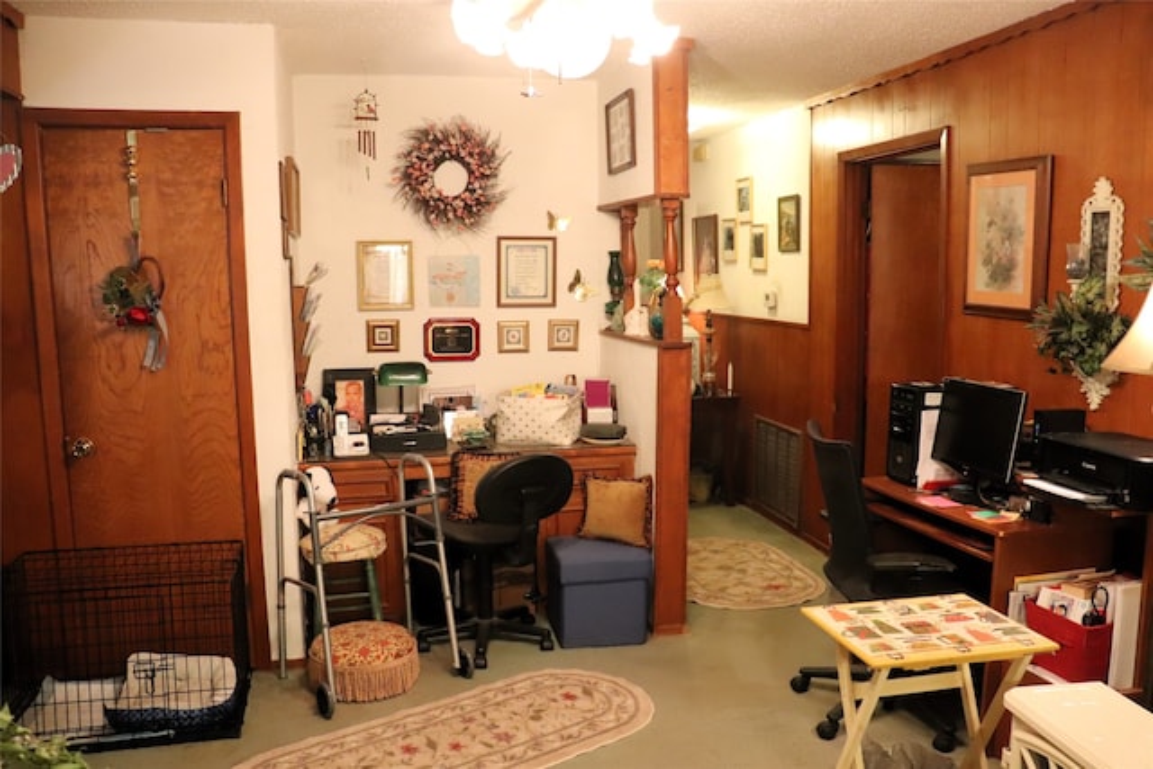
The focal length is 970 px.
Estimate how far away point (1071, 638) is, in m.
3.020
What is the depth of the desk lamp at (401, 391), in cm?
456.6
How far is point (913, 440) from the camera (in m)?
3.660
